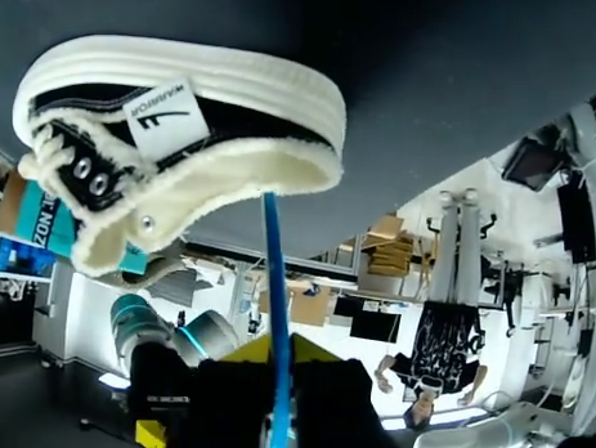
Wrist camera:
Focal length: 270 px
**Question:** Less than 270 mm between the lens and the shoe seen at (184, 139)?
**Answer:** yes

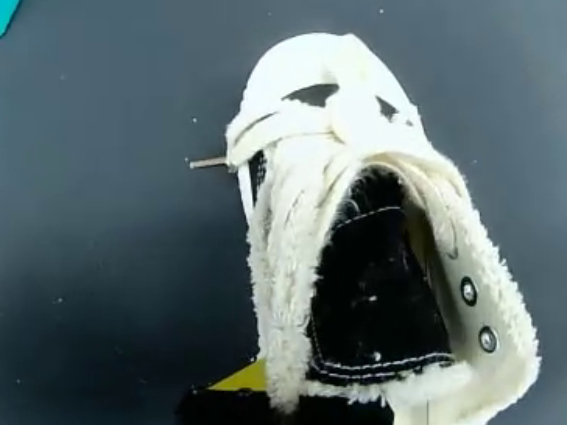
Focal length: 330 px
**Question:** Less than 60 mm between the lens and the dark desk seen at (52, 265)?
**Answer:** no

